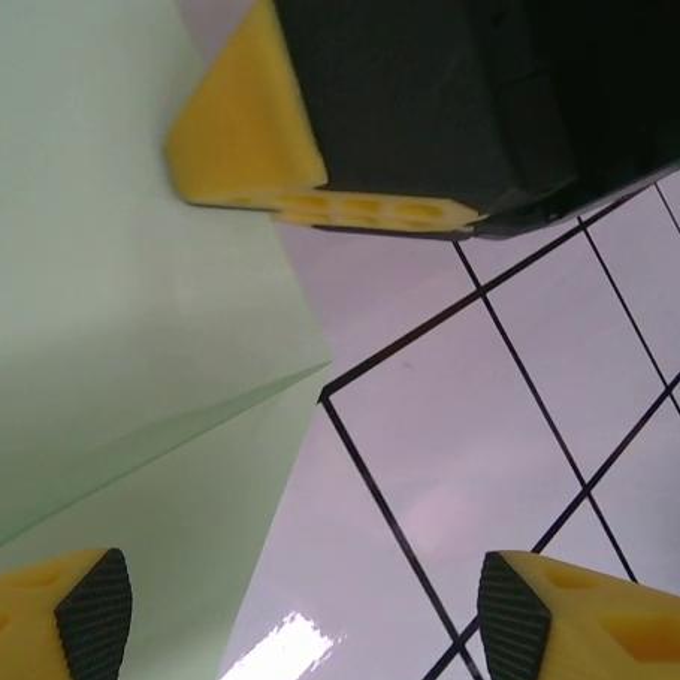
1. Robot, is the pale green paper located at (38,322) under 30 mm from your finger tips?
no
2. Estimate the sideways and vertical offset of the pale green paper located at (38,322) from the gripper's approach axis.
53 mm to the left; 27 mm up
